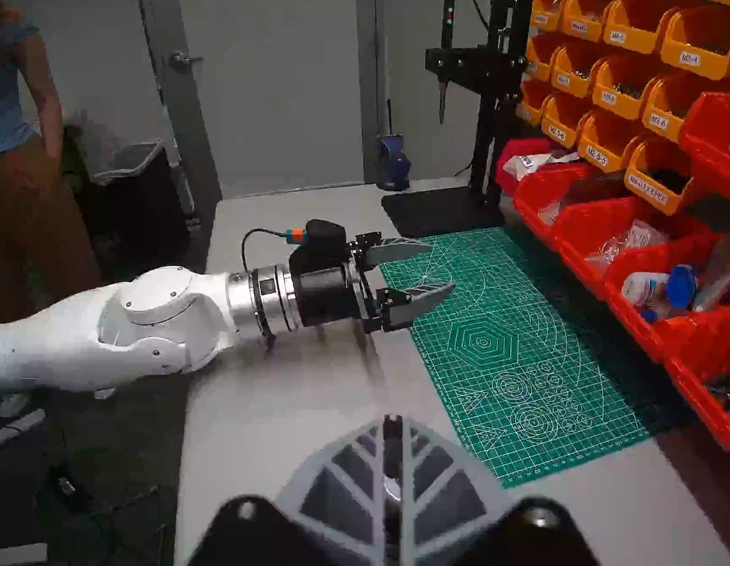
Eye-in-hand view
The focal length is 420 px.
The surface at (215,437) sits 41.5 cm from the camera.
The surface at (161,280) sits 41.5 cm from the camera.
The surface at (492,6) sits 61.1 cm from the camera.
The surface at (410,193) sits 82.4 cm from the camera.
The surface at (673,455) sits 36.6 cm from the camera.
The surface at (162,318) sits 39.3 cm from the camera.
